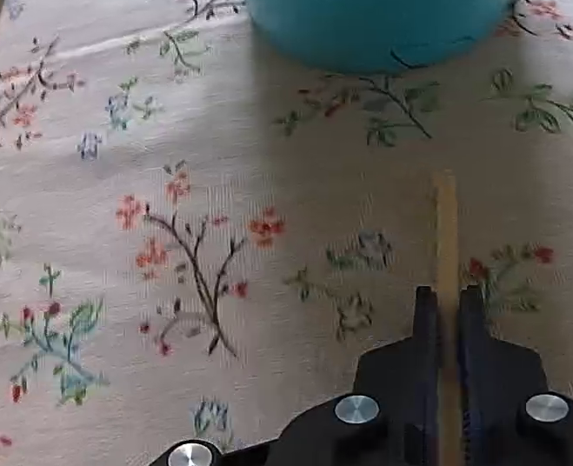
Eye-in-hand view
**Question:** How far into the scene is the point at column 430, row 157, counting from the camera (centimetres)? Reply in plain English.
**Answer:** Depth: 15.0 cm.

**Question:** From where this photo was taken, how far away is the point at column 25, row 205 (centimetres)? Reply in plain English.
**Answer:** Around 17.3 cm.

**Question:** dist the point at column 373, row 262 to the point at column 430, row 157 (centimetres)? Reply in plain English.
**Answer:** approx 3.7 cm

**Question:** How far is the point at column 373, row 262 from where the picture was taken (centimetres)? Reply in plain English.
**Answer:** Roughly 14.0 cm.

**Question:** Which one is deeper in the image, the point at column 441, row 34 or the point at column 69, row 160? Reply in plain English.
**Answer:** That would be the point at column 69, row 160.

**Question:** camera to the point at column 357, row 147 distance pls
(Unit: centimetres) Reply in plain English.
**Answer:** Around 15.7 cm.

